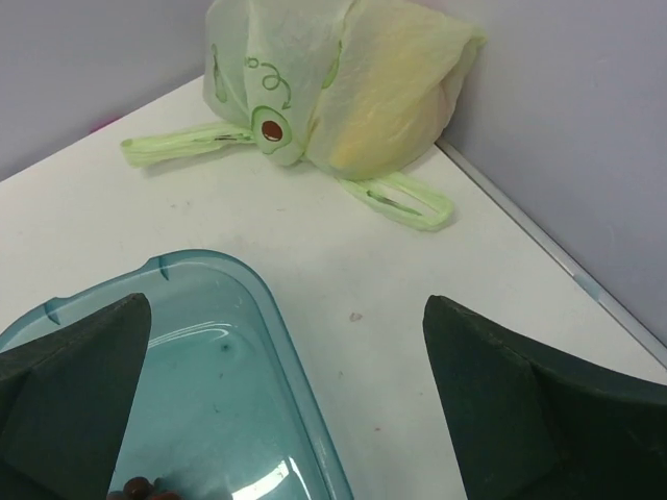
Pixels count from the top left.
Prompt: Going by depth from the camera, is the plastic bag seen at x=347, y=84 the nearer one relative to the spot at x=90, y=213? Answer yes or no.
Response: Yes

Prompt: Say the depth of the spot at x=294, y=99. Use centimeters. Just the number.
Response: 40.2

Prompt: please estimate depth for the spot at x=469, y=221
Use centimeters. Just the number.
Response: 45.5

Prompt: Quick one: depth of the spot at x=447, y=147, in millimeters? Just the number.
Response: 512

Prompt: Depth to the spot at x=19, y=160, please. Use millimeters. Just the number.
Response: 530

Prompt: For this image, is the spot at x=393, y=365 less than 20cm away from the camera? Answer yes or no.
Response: No

